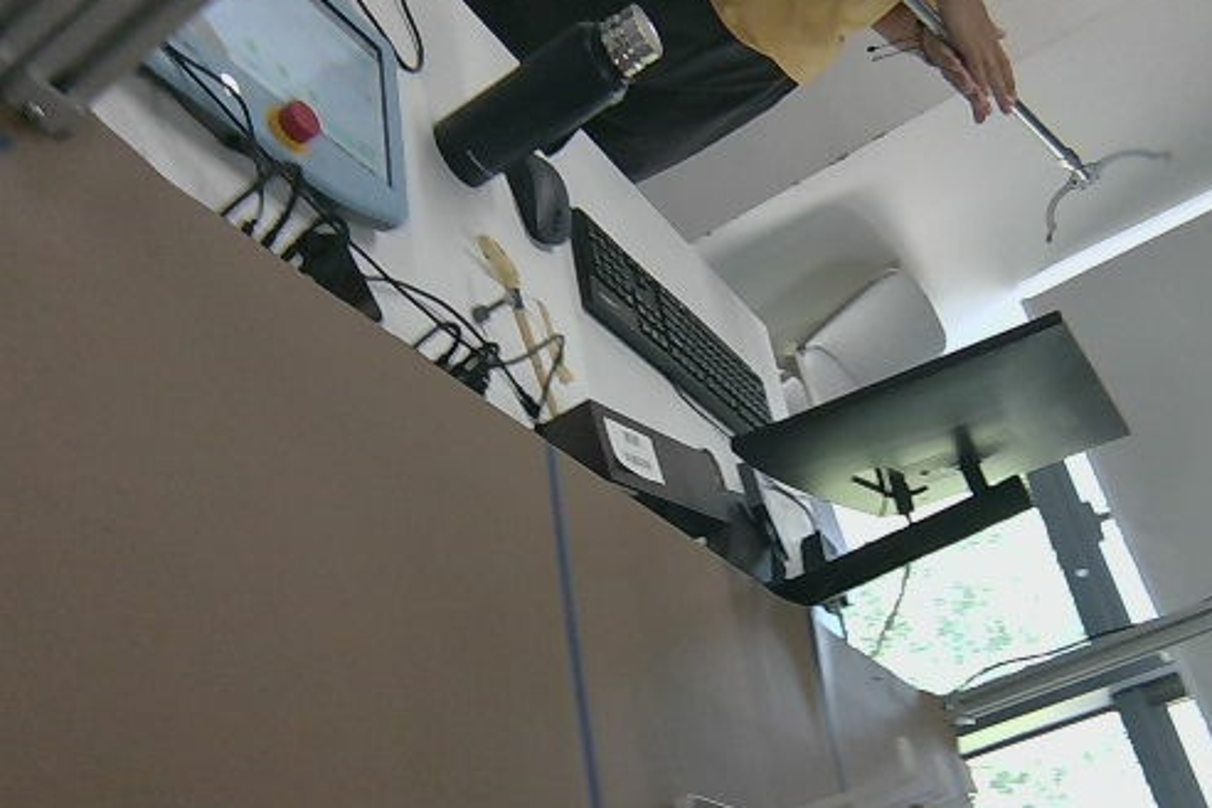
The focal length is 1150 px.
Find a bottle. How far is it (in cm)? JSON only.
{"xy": [572, 75], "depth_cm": 103.4}
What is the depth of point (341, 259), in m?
0.726
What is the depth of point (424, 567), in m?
0.648
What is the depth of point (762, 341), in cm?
179.7
